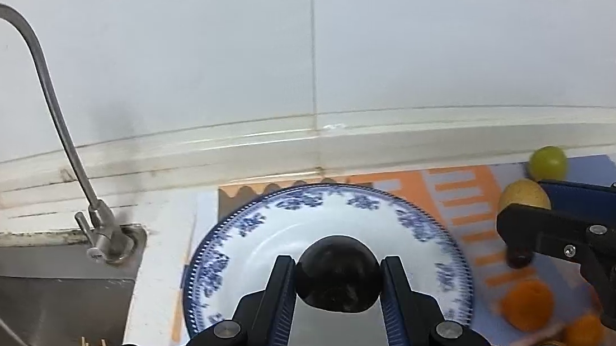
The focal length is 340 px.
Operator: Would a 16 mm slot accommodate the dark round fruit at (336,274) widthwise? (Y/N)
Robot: N
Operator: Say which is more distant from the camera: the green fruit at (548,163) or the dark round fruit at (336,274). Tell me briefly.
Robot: That's the green fruit.
